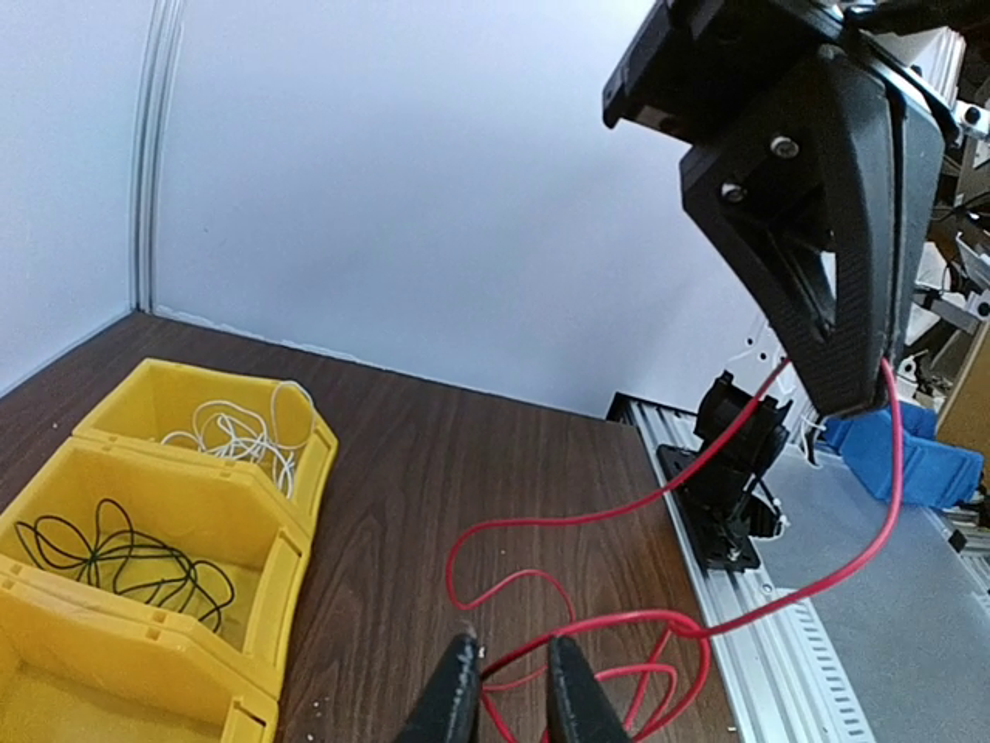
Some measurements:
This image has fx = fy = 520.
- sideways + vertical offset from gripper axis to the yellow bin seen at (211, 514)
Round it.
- Left: 0.19 m, down: 0.11 m.
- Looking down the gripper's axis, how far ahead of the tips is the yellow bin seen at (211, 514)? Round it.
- About 0.16 m.
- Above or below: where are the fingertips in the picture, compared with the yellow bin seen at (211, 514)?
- Below.
